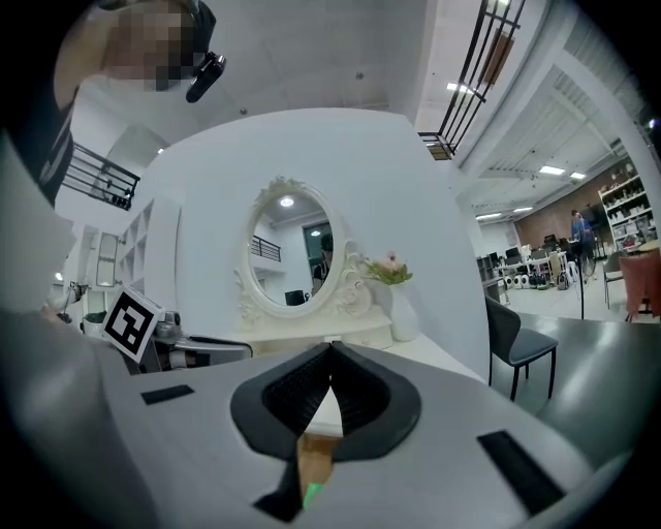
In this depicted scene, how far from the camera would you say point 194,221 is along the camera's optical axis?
87.3cm

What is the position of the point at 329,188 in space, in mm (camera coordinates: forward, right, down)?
(721, -7, -379)

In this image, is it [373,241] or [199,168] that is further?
[199,168]

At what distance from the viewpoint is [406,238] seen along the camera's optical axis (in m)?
0.64

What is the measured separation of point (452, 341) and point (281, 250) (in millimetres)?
907

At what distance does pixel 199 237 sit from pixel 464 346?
1.60 meters

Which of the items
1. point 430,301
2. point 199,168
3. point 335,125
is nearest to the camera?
point 430,301

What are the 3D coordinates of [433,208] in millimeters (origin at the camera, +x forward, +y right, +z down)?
(644, 485, -275)

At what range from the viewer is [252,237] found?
0.78 meters

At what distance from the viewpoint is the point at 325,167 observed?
0.74 meters

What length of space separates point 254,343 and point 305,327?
232 millimetres

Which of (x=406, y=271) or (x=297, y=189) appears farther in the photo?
(x=297, y=189)

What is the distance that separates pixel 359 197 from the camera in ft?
2.27

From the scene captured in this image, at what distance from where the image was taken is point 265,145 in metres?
0.86

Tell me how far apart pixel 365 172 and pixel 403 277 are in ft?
1.83

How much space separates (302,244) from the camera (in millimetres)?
737

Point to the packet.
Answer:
(310, 492)

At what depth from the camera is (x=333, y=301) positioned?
0.62m
